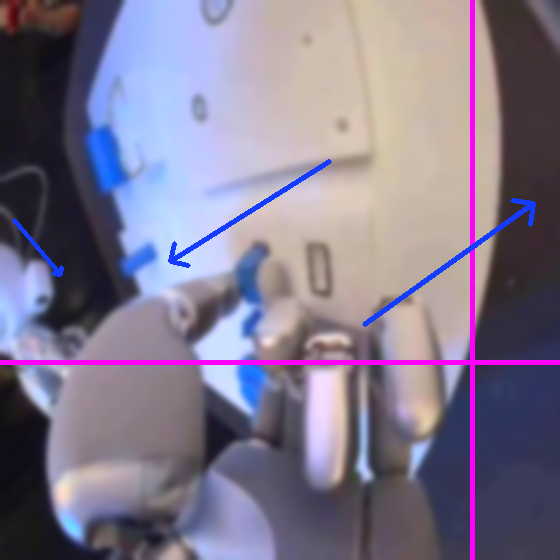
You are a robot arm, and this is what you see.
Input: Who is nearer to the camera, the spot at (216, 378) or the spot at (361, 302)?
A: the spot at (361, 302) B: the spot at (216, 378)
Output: A
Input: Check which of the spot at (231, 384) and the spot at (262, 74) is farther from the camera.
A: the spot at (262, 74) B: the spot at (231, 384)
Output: B
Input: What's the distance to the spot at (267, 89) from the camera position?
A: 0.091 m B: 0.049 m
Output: A
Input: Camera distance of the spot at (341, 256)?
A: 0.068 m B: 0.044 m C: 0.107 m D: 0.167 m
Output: C
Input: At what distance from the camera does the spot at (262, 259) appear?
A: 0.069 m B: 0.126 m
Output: B
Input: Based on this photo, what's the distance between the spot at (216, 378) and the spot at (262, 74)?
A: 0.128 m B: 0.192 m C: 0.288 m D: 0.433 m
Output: C
